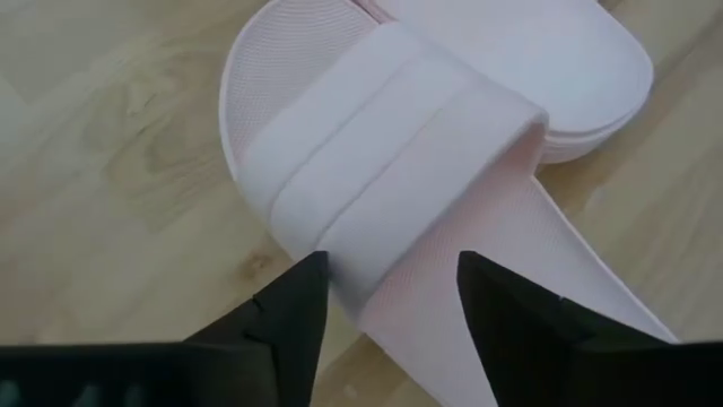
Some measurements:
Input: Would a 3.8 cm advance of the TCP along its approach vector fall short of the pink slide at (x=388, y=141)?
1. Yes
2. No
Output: 2
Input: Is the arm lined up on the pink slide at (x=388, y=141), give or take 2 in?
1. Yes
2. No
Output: 1
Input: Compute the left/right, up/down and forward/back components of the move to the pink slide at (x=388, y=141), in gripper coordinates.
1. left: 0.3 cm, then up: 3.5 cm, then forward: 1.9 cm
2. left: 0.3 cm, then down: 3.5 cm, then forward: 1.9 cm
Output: 1
